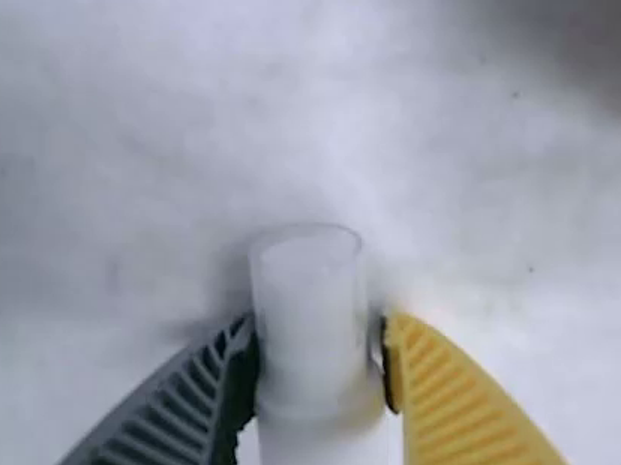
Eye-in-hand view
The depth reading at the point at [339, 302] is 4.4 inches.
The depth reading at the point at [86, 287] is 4.8 inches.
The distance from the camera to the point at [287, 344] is 4.5 inches.
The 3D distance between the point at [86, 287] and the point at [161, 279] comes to 0.5 inches.
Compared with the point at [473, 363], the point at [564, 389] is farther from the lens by 1.0 inches.
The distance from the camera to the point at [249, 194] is 4.6 inches.
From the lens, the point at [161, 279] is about 4.8 inches away.
